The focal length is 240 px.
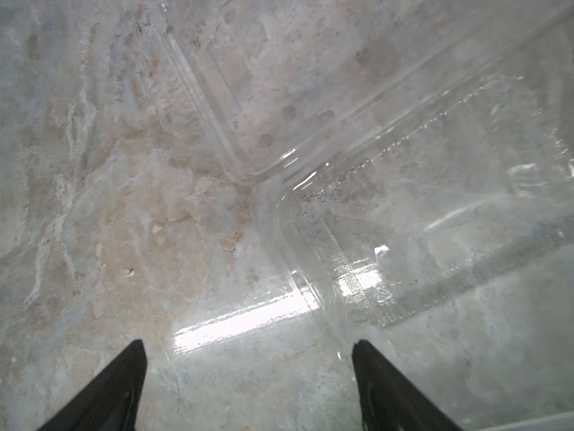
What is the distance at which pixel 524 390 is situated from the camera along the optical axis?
8.26 inches

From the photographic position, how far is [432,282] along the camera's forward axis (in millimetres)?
202

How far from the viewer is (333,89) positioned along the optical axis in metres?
0.19

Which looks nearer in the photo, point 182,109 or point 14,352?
point 182,109

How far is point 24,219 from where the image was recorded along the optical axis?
204 millimetres

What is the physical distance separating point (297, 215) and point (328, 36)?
0.12 meters

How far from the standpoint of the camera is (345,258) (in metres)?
0.20

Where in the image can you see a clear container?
(448, 223)

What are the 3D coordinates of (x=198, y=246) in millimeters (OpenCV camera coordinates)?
(-78, 26, 203)

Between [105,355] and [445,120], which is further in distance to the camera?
[105,355]

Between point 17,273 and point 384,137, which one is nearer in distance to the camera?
point 384,137

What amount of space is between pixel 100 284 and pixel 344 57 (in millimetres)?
276

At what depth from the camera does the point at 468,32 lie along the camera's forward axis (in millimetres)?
181

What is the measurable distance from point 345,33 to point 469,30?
0.265ft

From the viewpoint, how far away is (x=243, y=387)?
0.711 feet

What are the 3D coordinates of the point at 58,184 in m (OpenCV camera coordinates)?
(-0.212, -0.026, 0.199)

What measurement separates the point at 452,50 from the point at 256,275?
0.684 feet

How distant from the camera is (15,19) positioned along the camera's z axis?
18.1 centimetres
